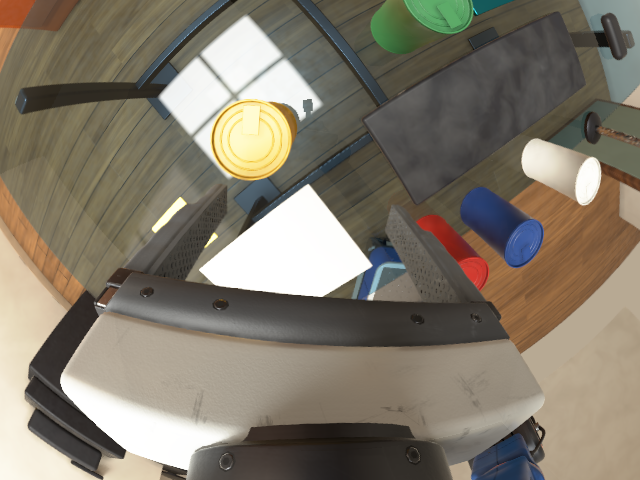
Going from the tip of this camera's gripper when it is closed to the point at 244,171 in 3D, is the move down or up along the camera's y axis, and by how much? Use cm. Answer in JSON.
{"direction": "up", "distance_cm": 3.2}

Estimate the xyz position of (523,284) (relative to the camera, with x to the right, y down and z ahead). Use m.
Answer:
(1.394, 0.305, 1.454)

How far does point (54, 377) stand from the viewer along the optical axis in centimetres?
80.1

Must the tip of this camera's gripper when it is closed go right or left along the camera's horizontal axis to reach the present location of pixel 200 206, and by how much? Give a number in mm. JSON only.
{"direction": "left", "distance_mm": 64}

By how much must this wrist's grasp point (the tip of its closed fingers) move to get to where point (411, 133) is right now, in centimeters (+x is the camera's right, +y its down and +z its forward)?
(12.1, -10.5, 9.2)

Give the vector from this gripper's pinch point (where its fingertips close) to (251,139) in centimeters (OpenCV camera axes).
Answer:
(-4.7, -5.6, -0.5)

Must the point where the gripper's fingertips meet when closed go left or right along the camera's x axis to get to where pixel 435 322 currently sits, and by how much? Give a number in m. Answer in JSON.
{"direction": "right", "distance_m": 0.044}

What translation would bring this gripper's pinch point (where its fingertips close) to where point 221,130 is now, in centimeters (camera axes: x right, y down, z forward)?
(-7.2, -6.4, -1.1)

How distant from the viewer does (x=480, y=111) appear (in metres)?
0.282

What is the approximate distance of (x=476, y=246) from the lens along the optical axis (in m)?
1.282

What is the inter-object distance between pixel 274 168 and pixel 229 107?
6.3 cm

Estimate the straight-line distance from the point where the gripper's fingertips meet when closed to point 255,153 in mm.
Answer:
64

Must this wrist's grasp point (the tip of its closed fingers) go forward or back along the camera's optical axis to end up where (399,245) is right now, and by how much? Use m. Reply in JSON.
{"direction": "back", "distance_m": 0.022}

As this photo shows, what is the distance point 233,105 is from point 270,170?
6.3 cm

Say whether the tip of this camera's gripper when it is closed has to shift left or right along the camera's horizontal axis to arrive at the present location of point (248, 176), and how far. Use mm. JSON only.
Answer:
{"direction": "left", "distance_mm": 52}

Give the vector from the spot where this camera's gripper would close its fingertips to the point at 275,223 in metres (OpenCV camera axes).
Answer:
(-0.052, 0.003, 0.155)

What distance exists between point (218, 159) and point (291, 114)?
11.6cm

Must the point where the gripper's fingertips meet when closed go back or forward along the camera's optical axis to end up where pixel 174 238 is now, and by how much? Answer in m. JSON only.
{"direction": "back", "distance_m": 0.090}

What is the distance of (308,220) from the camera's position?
1.187ft

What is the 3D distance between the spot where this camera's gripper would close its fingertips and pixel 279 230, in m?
0.168
